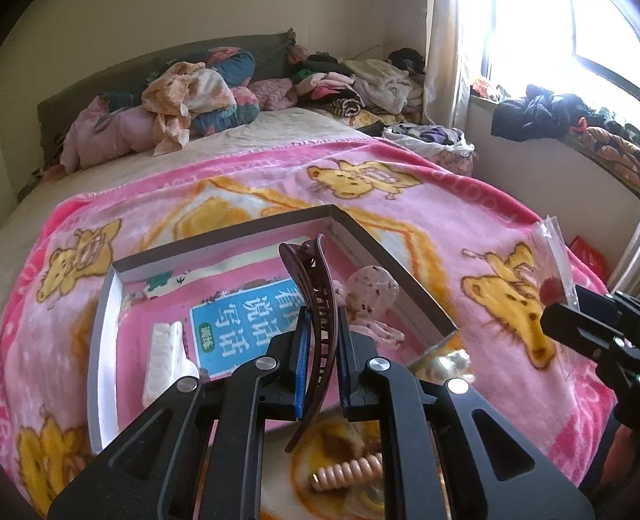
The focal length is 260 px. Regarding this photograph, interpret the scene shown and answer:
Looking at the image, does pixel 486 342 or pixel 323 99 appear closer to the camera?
pixel 486 342

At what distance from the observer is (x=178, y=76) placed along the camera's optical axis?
2.447 ft

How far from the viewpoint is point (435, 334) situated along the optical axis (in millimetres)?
201

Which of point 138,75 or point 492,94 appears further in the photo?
point 492,94

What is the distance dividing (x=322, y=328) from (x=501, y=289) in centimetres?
26.8

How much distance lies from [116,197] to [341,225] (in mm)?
521

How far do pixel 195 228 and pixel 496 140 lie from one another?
1.751 meters

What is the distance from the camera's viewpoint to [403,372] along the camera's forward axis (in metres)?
0.073

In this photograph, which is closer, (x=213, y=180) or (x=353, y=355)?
(x=353, y=355)

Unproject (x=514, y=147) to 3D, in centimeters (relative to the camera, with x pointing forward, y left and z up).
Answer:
(111.2, -120.3, 68.4)

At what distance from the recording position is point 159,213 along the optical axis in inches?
15.04

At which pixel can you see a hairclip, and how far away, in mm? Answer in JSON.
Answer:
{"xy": [317, 305], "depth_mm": 110}

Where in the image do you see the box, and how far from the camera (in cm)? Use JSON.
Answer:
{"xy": [388, 255], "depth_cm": 25.4}

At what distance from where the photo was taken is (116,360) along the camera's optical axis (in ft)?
0.585

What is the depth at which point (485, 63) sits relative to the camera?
141.8 cm

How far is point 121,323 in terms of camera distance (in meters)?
0.212

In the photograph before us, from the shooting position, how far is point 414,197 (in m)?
0.427

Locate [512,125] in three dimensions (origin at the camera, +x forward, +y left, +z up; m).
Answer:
(1.061, -1.186, 0.816)

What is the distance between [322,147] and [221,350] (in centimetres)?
59.1
